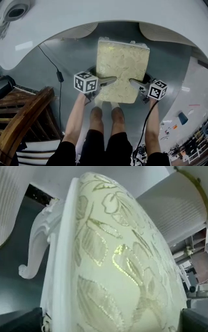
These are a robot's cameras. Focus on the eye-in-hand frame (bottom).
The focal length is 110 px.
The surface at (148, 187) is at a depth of 0.709 m.
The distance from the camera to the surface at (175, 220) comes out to 0.401 m.
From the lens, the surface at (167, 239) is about 0.481 m away.
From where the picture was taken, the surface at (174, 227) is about 0.424 m away.
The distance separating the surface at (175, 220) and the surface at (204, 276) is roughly 6.498 m.
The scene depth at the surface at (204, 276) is 4.231 m.
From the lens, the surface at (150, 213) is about 0.430 m away.
